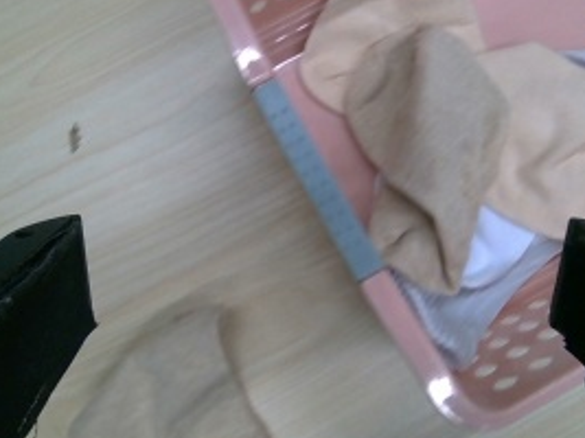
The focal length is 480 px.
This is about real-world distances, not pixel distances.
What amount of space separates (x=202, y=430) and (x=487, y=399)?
144 mm

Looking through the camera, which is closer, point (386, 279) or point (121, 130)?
point (386, 279)

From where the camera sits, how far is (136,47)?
25.7 cm

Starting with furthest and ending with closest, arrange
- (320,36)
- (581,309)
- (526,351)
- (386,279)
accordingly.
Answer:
(320,36) > (526,351) > (386,279) > (581,309)

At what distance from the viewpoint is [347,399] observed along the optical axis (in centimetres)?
24.7

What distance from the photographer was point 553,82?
23.4cm

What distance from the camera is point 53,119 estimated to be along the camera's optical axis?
25.3 centimetres

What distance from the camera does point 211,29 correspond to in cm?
25.8

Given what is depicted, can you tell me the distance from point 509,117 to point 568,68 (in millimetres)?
38

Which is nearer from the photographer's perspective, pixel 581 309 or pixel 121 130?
pixel 581 309

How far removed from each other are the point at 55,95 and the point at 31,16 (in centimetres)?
4.8

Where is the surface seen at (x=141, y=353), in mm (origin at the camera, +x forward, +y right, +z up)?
(247, -79, -70)

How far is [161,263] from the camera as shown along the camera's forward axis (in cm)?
25.0

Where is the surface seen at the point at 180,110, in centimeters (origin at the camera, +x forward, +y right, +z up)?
(25.5, -6.1, 5.9)

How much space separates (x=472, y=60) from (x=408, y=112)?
4.8cm

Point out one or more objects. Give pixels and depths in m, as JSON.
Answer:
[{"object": "grey strip", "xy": [316, 178], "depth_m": 0.168}, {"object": "darker tan sock", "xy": [426, 125], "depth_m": 0.207}]

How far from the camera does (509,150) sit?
0.236 m

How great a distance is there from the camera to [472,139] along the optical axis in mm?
218
